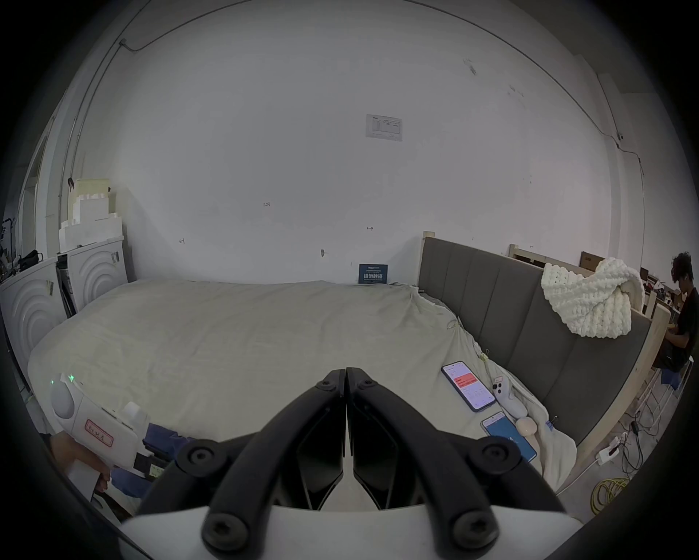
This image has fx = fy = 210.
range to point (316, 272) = 123.8 cm
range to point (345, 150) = 104.5 cm
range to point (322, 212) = 114.1 cm
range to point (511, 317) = 46.0 cm
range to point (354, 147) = 104.4 cm
